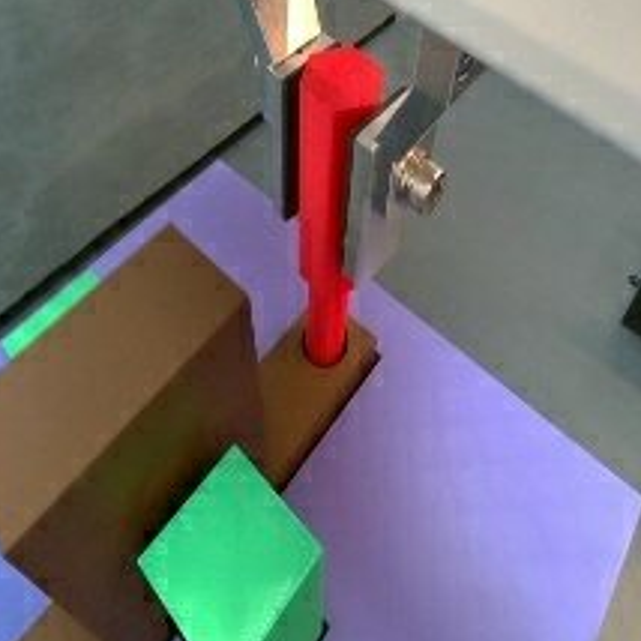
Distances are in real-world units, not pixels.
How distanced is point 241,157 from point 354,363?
21.6 centimetres

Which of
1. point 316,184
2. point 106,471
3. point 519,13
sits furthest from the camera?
point 316,184

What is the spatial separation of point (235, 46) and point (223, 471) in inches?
12.35

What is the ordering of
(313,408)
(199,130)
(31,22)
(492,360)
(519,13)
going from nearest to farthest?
(519,13), (313,408), (492,360), (31,22), (199,130)

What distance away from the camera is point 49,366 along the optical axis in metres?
0.097

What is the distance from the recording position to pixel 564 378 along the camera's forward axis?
10.14 inches

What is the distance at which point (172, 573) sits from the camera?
4.01 inches

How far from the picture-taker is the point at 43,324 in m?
0.136

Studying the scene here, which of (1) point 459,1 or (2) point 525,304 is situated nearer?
(1) point 459,1

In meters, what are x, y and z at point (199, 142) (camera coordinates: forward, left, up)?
(0.343, 0.090, 0.099)

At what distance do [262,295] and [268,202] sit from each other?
0.161 feet

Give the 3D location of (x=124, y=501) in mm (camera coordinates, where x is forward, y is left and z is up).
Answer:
(99, 42, -29)

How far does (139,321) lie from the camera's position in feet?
0.338

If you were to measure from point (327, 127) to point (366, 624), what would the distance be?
0.113 metres

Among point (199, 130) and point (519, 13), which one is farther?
point (199, 130)

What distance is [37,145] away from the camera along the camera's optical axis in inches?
11.20

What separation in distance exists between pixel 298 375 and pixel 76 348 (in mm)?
94

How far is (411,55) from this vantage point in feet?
1.416

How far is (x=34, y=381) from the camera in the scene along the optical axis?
3.76 inches

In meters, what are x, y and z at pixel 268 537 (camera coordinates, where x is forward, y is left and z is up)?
(0.106, 0.012, -0.037)

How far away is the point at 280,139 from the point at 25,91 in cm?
23.5

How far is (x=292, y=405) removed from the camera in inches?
6.88
